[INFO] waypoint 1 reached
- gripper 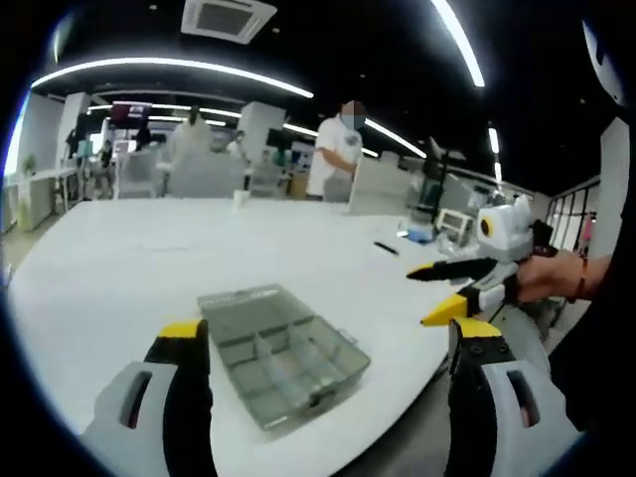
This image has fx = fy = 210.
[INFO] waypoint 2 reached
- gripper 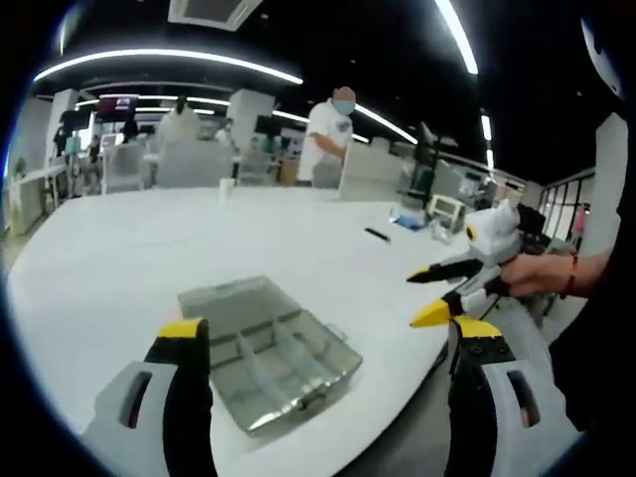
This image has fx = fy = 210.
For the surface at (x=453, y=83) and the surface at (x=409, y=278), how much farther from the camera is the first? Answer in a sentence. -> That's about 2.08 metres.
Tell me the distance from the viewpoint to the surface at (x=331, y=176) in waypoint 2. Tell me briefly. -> Close to 1.67 metres.
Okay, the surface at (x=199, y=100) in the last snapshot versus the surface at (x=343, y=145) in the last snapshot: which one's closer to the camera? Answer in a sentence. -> It's the surface at (x=343, y=145) in the last snapshot.
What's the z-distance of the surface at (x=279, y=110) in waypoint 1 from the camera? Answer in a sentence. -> The depth is 4.79 metres.
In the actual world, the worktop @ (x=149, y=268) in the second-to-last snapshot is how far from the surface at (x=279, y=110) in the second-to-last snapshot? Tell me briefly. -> Approximately 5.57 metres.
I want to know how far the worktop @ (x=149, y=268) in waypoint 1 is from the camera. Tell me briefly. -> Maybe 0.34 metres.
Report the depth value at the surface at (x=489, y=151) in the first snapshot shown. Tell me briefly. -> 3.84 metres.
